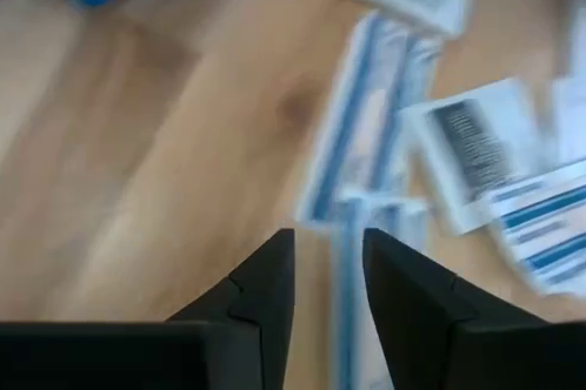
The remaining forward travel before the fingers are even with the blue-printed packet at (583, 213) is 2.5 cm.
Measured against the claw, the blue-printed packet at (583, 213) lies right.
